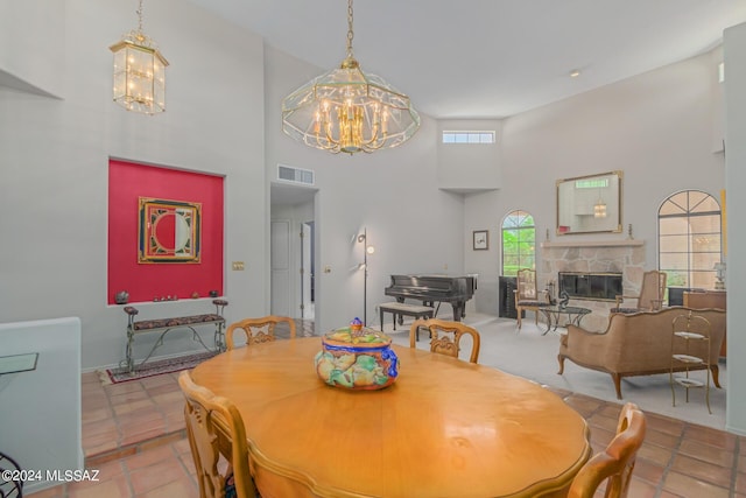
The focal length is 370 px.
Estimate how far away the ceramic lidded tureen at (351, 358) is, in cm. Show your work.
Edge pixels: (314, 358), (398, 358)
Real size ≈ 33.5 cm
Size in pixels = 398 - 314 = 84 px
Depth = focal length × real size / size in pixels = 370 × 33.5 / 84 = 147.6 cm
